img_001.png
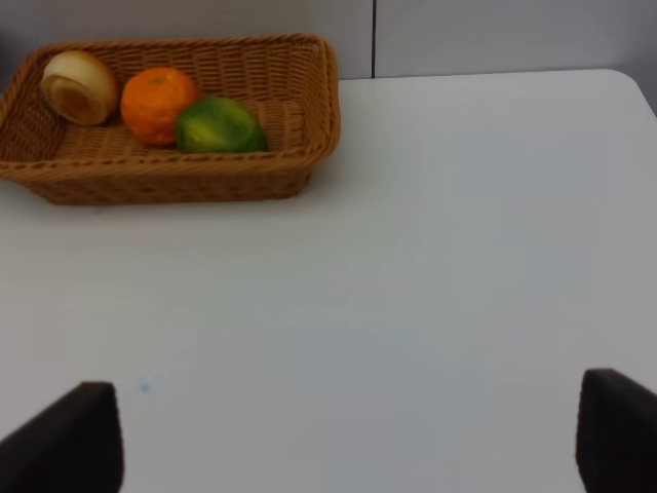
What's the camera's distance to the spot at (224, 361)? 43.6cm
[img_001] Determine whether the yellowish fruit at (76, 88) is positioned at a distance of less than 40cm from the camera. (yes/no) No
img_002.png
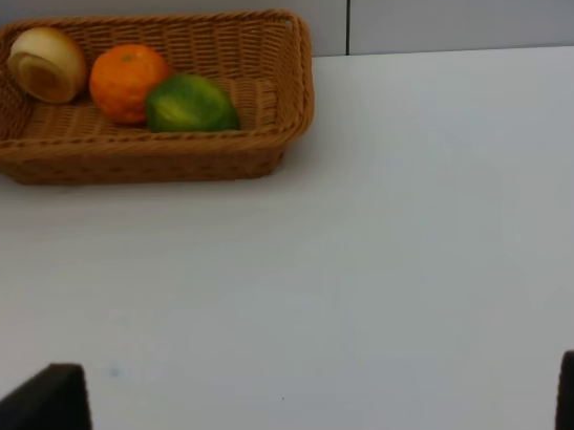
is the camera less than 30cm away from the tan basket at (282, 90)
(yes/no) No
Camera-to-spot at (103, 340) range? 44.2cm
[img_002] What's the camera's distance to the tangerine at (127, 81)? 55.4cm
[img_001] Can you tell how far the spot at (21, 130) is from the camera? 54.9cm
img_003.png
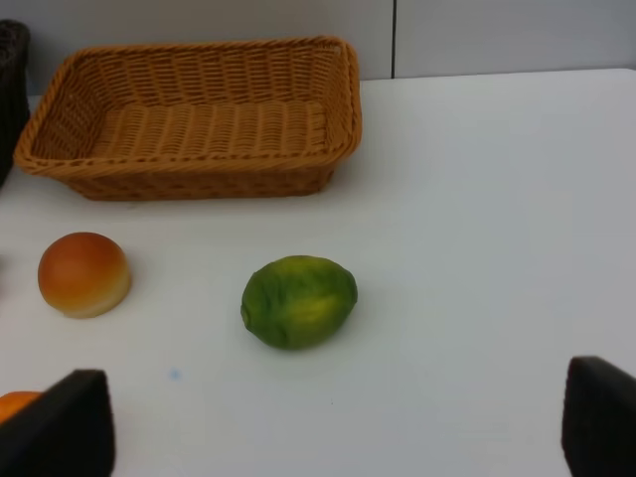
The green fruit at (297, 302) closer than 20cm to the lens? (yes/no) No
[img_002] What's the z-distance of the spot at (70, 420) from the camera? 11.0cm
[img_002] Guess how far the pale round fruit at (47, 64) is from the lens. 56.6cm
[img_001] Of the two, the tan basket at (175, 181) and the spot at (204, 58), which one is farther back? The spot at (204, 58)
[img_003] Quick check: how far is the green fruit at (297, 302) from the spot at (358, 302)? 7.8cm
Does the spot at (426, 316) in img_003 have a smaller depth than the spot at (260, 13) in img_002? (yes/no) Yes
